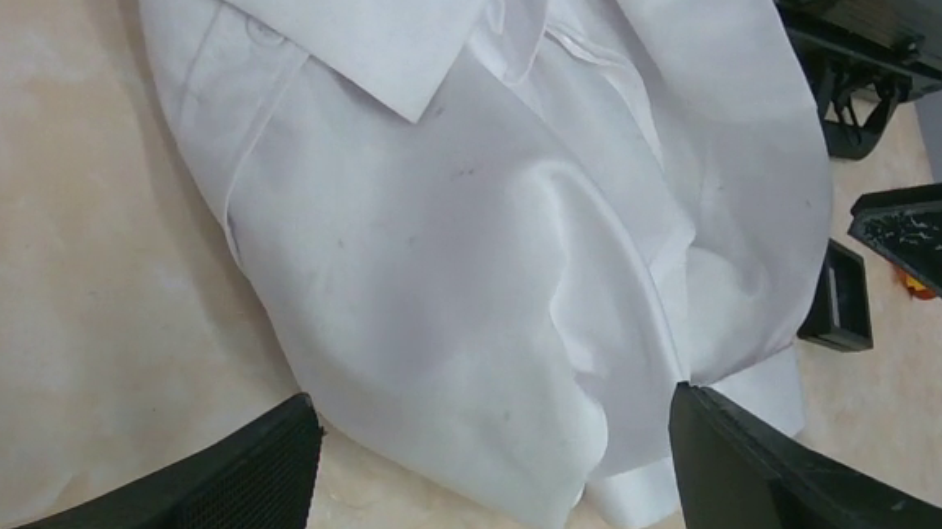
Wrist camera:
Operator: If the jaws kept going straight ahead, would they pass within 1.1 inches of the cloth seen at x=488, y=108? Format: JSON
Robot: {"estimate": true}
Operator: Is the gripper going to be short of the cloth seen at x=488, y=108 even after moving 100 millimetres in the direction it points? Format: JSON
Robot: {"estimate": true}
